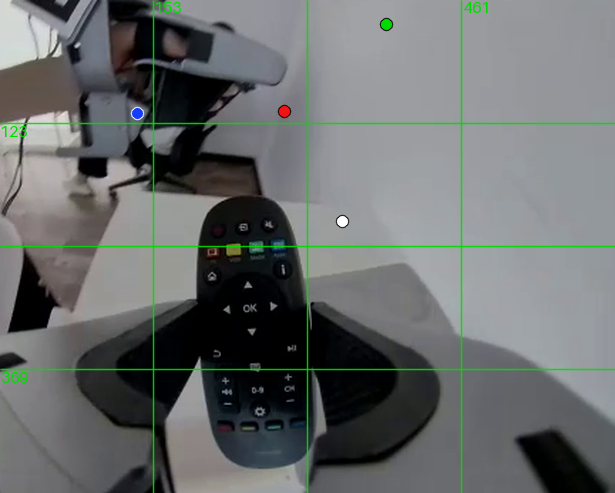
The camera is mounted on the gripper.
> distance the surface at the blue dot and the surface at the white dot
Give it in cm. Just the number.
47.1
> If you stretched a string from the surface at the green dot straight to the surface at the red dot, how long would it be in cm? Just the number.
95.3
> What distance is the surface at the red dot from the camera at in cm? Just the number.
126.8
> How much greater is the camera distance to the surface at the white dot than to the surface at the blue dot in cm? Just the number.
43.0
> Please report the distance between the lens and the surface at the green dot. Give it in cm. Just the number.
45.2
